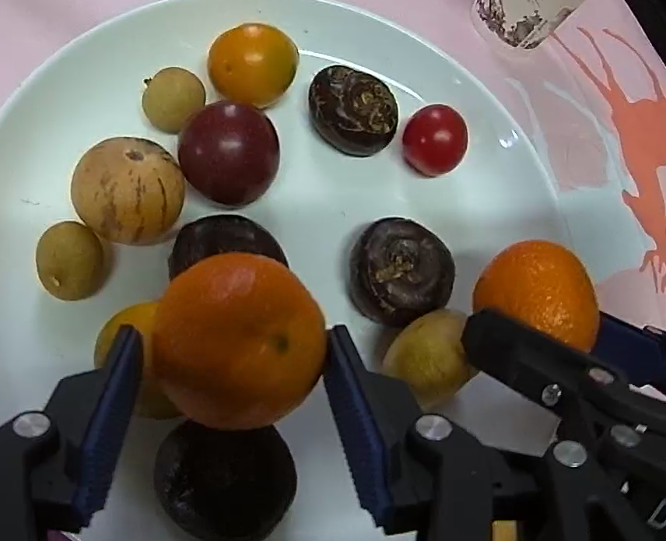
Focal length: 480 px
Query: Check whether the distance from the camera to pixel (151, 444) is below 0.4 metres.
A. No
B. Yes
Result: B. Yes
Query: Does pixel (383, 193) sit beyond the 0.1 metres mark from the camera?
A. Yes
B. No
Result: A. Yes
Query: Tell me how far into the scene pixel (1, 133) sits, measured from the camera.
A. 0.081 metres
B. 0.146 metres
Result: B. 0.146 metres
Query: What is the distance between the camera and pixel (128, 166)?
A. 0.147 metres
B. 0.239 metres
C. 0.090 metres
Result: A. 0.147 metres
